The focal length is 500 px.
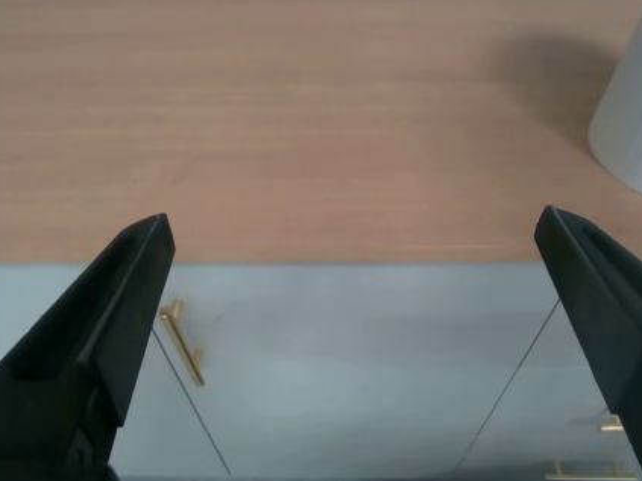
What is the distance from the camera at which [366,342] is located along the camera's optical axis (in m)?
0.49

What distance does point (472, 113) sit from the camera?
0.49 m

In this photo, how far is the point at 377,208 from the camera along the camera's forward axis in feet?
1.31

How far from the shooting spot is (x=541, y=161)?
1.436ft

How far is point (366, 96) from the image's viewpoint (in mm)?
505

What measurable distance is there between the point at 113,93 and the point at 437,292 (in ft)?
1.27

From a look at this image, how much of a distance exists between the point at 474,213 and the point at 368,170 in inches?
3.83

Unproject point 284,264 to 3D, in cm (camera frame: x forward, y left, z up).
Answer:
(36.6, 2.7, -1.8)

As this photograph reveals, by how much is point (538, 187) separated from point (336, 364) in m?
0.28

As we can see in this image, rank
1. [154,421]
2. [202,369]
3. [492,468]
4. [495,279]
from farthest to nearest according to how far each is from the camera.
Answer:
[492,468]
[154,421]
[202,369]
[495,279]

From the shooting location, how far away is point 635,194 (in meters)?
0.41

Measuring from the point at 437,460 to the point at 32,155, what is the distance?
2.738 feet

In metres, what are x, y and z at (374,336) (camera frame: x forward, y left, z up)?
(0.477, -0.052, -0.093)

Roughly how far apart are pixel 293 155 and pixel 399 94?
144 millimetres

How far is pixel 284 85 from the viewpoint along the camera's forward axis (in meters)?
0.52

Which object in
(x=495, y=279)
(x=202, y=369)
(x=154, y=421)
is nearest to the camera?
(x=495, y=279)

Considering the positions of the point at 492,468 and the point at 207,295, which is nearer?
the point at 207,295

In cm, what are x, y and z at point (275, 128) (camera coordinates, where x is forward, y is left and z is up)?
(47.1, 4.3, 10.8)

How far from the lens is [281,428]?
0.74 metres

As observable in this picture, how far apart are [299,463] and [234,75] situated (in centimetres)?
73.6

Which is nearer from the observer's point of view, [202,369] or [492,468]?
[202,369]

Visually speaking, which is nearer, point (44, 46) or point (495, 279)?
point (495, 279)

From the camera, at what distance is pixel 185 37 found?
592mm
